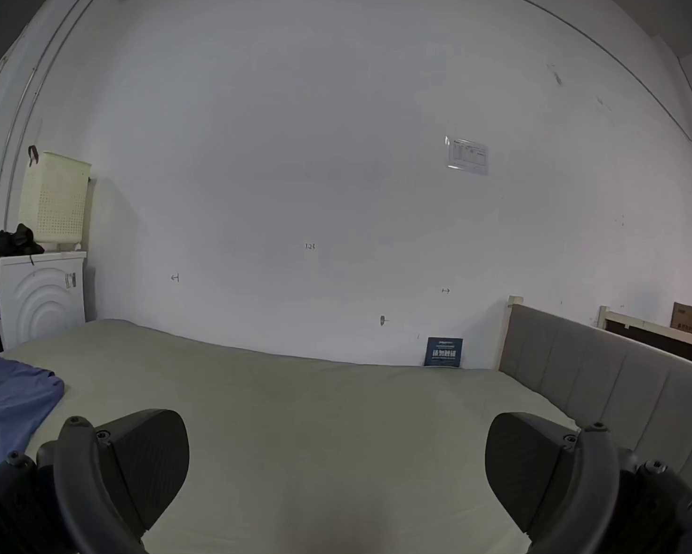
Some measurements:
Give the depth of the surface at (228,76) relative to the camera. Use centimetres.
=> Looks like 102 cm.
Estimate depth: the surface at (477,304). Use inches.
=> I'd estimate 45 in.
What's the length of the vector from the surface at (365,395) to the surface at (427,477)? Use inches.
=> That's roughly 15 in.
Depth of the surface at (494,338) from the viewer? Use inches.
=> The camera is 45 in from the surface at (494,338).
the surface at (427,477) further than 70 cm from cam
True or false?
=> false
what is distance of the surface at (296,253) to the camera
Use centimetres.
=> It's roughly 110 cm from the lens.
